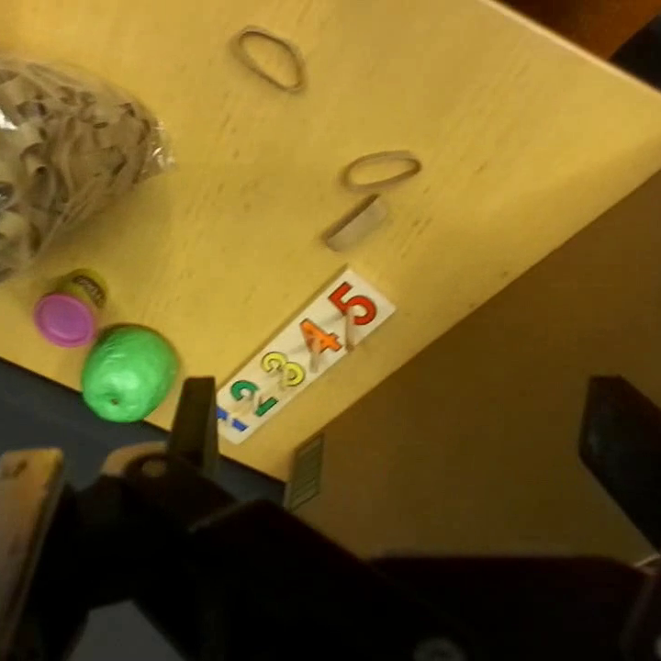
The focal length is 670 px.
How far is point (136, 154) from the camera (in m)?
0.468
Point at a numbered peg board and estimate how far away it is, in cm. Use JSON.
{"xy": [346, 310], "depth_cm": 53.9}
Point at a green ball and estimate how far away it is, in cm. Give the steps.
Pixel: (130, 365)
Opposite edges: (99, 416), (155, 332)
Size in pixels = √((155 - 99)² + (416 - 332)²) = 101 px
Real size ≈ 8.4 cm
Depth = focal length × real size / size in pixels = 670 × 8.4 / 101 = 55.7 cm
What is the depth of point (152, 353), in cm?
55.7
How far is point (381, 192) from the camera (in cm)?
49.1
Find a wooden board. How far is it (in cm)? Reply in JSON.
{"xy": [444, 81], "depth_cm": 44.5}
